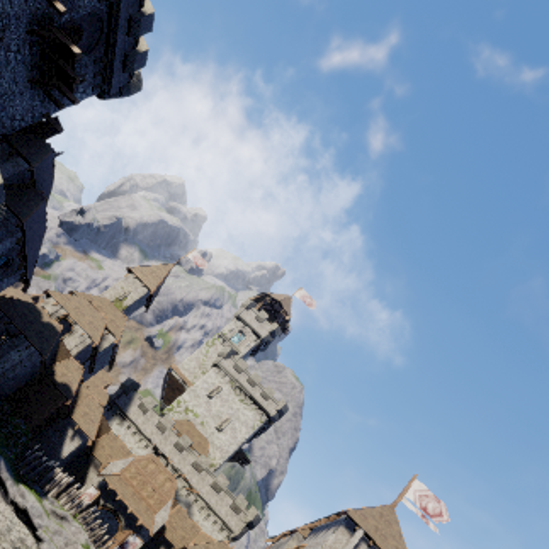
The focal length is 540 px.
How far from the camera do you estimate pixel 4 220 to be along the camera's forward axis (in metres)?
29.7

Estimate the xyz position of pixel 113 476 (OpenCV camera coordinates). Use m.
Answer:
(-12.89, 16.20, 40.19)

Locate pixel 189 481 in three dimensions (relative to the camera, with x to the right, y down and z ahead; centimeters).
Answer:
(-945, 2293, 5672)

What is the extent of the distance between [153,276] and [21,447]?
26.7 m

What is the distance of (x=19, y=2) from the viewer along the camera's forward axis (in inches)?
1089

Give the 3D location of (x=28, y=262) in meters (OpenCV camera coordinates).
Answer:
(-15.85, -0.70, 32.91)

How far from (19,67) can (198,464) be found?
4322 centimetres

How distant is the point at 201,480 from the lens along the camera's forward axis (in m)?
57.3

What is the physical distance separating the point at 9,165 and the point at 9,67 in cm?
545

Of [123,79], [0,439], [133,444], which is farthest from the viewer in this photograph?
[133,444]

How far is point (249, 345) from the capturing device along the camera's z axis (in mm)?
78547

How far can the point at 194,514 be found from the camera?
55.4m

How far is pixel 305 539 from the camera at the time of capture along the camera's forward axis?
142ft

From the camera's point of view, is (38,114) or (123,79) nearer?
(38,114)

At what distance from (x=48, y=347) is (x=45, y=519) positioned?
1312 cm

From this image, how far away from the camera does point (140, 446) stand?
5720cm

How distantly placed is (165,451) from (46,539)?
1130 inches

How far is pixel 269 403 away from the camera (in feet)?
233

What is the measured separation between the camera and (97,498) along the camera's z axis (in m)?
38.6

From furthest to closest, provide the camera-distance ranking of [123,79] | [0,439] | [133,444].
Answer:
[133,444]
[123,79]
[0,439]

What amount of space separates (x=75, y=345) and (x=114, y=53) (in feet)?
77.8

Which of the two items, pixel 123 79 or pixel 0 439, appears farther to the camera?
pixel 123 79
